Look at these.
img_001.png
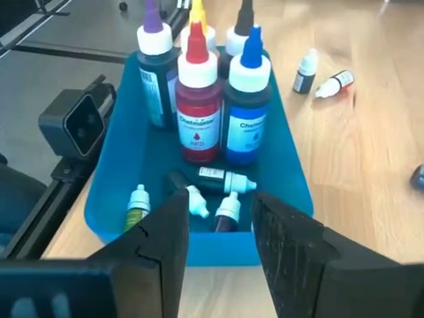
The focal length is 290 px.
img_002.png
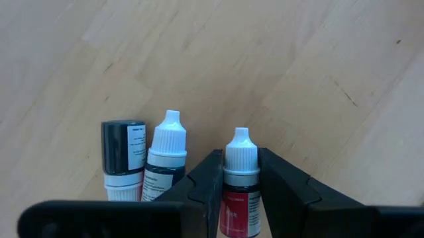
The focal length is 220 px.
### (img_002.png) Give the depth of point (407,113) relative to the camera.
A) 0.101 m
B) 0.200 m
A)

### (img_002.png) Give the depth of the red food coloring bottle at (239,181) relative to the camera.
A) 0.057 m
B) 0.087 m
B)

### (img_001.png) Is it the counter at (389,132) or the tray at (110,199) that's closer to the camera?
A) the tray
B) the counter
A)

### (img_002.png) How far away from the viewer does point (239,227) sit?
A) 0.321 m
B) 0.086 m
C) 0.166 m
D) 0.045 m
B)

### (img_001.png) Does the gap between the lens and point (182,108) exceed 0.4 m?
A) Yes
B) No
B)

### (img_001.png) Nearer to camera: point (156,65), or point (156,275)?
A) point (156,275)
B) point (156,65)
A)

